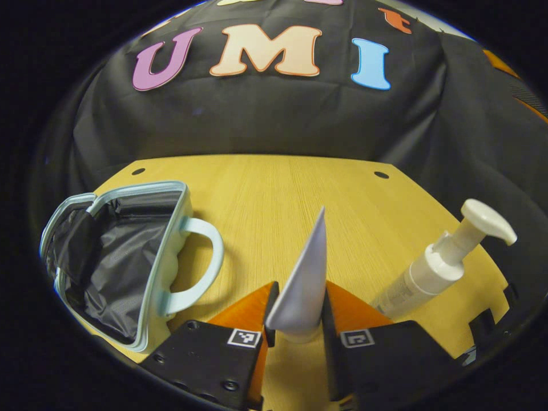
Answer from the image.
As the crow flies, the surface at (x=279, y=169) to the surface at (x=410, y=149) is 53.1 centimeters.
Out of the surface at (x=250, y=84) and the surface at (x=410, y=149), closest to the camera is the surface at (x=250, y=84).
The distance between the lens and the surface at (x=301, y=164) is 54.2 centimeters.
The distance from the surface at (x=288, y=160) to the surface at (x=260, y=326) is 54.5 centimeters.
